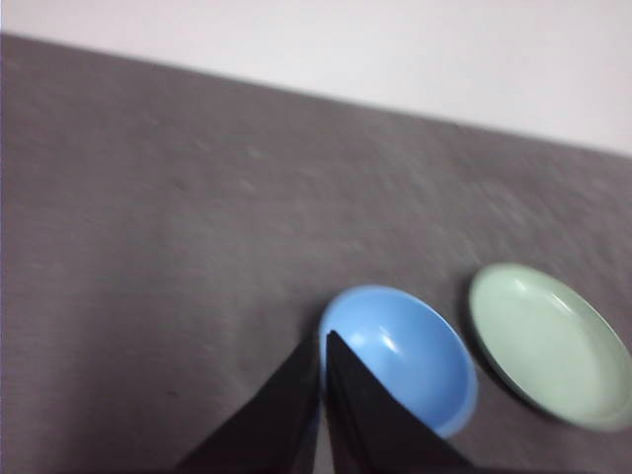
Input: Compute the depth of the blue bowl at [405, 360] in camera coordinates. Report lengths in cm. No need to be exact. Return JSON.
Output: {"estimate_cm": 41}
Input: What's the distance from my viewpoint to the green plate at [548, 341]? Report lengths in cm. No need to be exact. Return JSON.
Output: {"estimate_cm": 51}
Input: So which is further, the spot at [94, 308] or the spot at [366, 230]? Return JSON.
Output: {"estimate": "spot at [366, 230]"}
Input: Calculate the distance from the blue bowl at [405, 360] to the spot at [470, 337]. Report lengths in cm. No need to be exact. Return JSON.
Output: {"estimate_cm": 11}
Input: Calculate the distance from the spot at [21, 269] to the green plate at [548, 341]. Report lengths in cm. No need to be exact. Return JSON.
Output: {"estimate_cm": 53}
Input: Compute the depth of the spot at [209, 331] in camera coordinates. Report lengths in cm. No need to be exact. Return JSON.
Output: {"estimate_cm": 39}
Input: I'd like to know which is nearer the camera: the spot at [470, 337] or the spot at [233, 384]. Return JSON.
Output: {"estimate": "spot at [233, 384]"}
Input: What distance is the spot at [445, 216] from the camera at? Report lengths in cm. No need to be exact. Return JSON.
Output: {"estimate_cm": 63}
